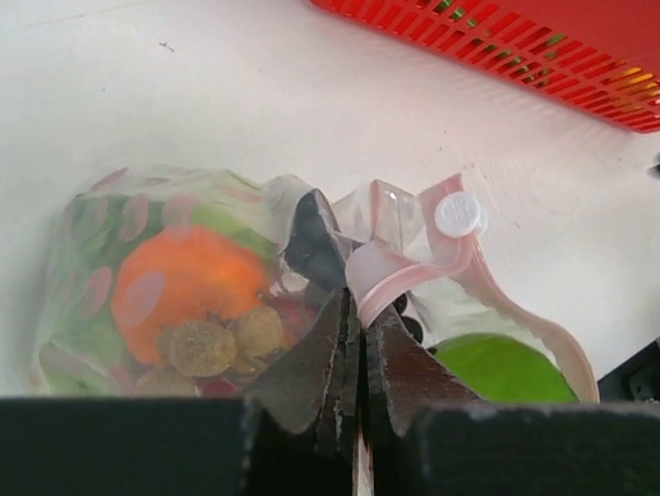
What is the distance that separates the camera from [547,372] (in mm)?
213

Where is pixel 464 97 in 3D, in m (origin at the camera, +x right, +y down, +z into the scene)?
(0.124, -0.138, 0.506)

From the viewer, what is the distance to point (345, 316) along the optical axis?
11.9cm

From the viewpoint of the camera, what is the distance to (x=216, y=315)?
215mm

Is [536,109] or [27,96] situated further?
[536,109]

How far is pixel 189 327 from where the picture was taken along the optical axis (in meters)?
0.217

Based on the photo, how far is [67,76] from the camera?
403mm

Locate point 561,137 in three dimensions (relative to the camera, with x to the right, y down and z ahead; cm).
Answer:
(23.1, -10.9, 53.8)

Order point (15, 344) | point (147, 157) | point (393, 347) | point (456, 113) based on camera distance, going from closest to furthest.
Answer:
point (393, 347) → point (15, 344) → point (147, 157) → point (456, 113)

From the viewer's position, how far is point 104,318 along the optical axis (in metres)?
0.241

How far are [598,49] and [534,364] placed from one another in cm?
30.8

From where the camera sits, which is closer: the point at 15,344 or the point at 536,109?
the point at 15,344

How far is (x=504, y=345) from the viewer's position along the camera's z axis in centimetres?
21.6

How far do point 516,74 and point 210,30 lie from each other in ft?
0.885

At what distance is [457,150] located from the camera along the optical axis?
49.8 cm

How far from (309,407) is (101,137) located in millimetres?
381

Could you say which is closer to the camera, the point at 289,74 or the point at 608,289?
the point at 289,74

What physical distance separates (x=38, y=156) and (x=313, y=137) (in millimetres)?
197

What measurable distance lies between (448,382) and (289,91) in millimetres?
400

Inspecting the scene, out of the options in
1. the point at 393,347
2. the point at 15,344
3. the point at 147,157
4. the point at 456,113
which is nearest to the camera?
the point at 393,347

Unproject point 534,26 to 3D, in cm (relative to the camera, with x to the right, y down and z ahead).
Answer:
(15.4, -16.6, 40.5)

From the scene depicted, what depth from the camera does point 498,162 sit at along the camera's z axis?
1.675ft

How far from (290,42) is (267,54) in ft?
0.076
